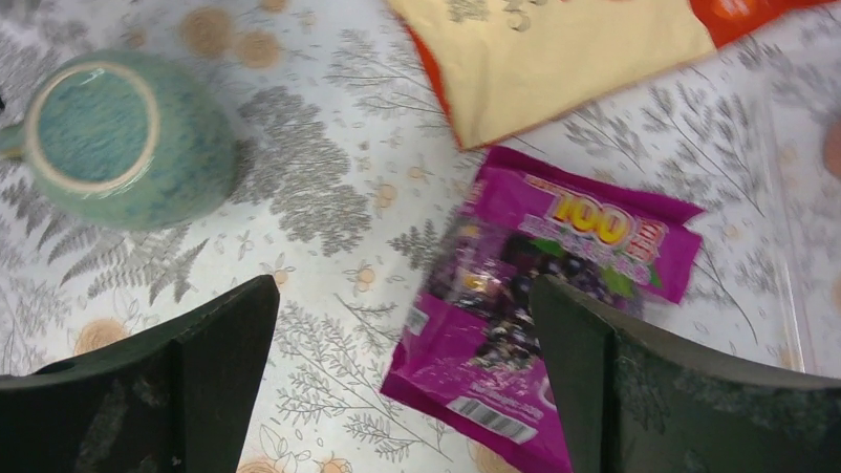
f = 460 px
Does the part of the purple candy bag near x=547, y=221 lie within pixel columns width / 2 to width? Yes.
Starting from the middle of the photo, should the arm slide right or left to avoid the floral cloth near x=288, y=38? Right.
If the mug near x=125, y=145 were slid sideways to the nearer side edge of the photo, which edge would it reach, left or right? Left.
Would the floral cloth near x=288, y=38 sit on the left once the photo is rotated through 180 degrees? No.
